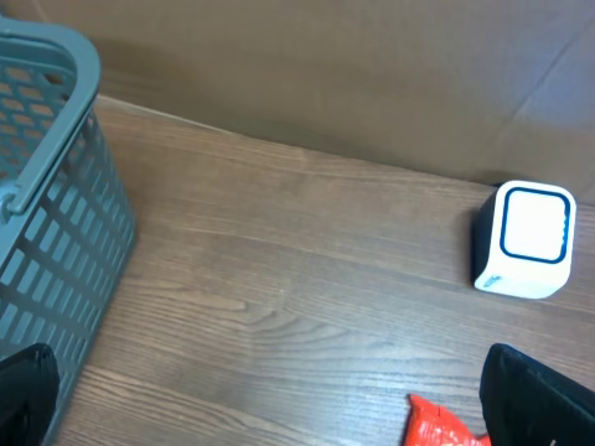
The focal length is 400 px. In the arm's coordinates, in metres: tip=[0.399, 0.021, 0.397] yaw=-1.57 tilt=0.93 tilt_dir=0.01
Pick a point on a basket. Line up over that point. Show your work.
Basket: at (1, 218)
Going straight down, the gripper lands at: (263, 417)
Offset right in the picture ~ -0.184 m
Offset up in the picture ~ 0.116 m
Picture right, in the arm's axes = (cos(yaw), sin(yaw)) = (cos(-1.57), sin(-1.57)) = (0.001, -1.000)
Picture up, in the arm's axes = (-sin(yaw), cos(yaw)) = (1.000, 0.001)
Move = offset right * picture right + offset up * picture up = -0.184 * (0.001, -1.000) + 0.116 * (1.000, 0.001) = (0.116, 0.184) m
Target = tip + move = (0.399, 0.021) + (0.116, 0.184) = (0.515, 0.205) m
Distance to move = sqrt(0.116**2 + 0.184**2) = 0.218 m
Lined up already (within 0.02 m)? 0.218 >= 0.02, so no
